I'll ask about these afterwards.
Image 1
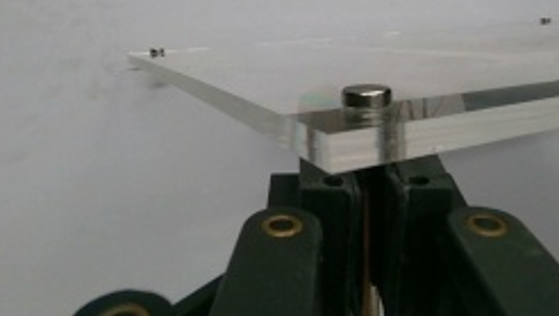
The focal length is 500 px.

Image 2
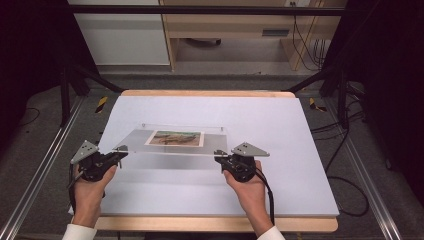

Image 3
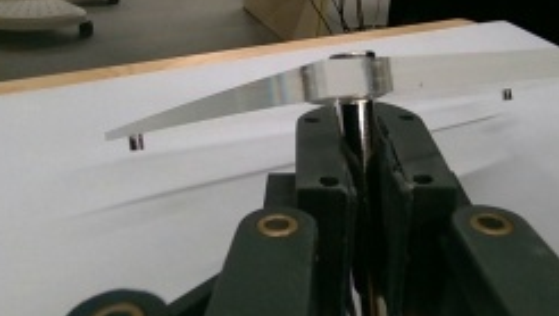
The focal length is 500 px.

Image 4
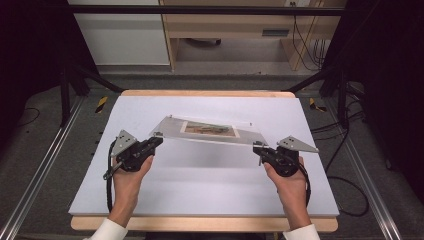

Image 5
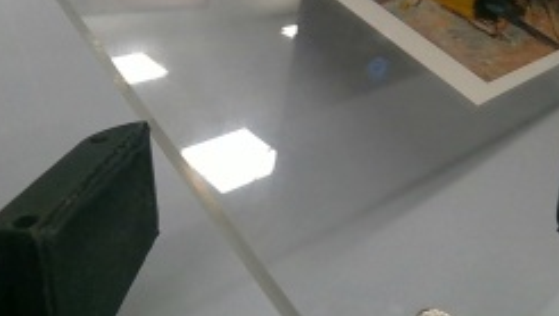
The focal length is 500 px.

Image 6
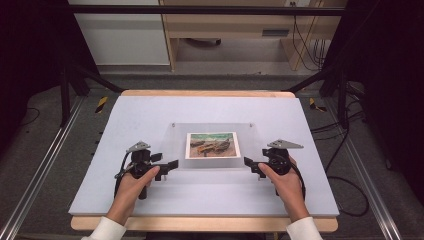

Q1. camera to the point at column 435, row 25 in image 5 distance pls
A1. 6.3 in.

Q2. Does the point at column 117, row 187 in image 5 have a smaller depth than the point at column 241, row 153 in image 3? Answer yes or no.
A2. Yes.

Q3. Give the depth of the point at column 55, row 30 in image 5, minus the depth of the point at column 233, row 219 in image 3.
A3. -5.8 in.

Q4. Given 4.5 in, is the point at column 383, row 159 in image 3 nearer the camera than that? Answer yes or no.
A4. Yes.

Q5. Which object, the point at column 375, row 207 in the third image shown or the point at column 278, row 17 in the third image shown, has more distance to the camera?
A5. The point at column 278, row 17 in the third image shown.

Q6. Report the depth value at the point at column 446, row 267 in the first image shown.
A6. 2.8 in.

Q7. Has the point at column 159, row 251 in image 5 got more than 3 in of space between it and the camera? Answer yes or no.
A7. Yes.

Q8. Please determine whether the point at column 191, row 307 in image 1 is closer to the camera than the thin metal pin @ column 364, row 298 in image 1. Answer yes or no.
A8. Yes.

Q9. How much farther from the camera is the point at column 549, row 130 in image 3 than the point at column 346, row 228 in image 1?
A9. 13.4 in.

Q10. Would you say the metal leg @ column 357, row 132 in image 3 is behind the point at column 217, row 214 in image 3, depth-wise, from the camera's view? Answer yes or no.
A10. No.

